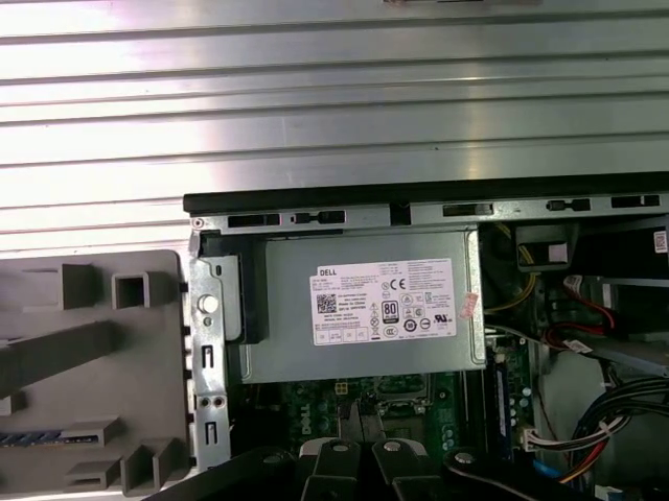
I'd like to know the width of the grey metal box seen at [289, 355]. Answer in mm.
Something like 77 mm.
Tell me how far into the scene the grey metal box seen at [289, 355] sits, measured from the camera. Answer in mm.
Roughly 222 mm.
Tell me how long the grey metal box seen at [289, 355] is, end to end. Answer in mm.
Around 112 mm, longest side.
